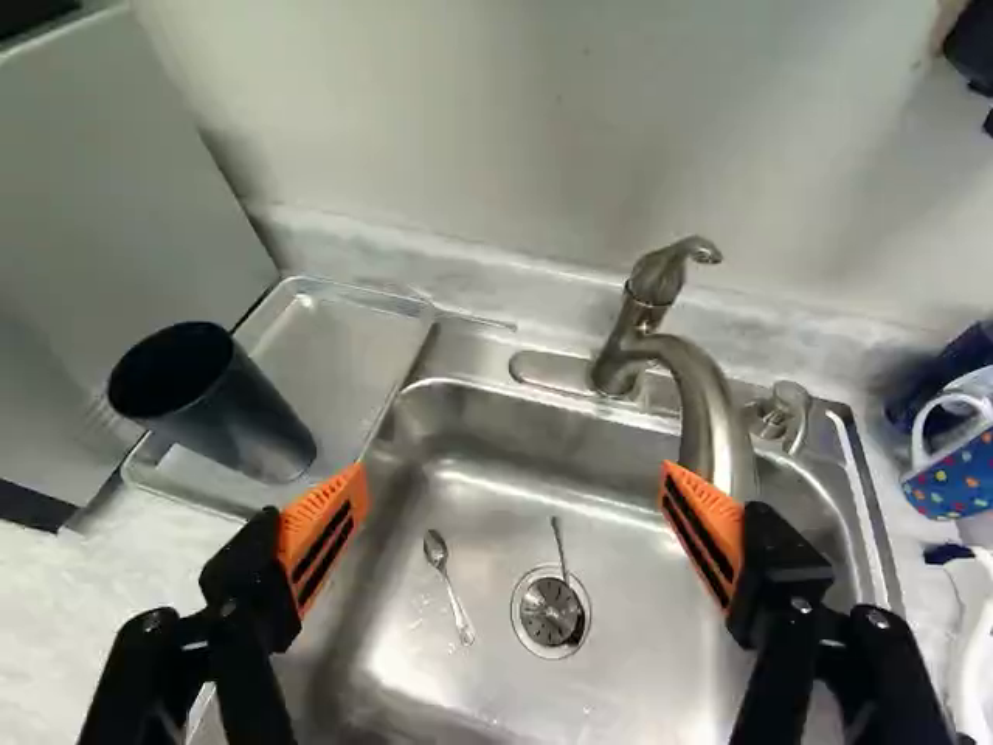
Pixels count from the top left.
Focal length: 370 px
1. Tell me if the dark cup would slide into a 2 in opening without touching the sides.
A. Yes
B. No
B
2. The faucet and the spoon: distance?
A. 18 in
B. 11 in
A
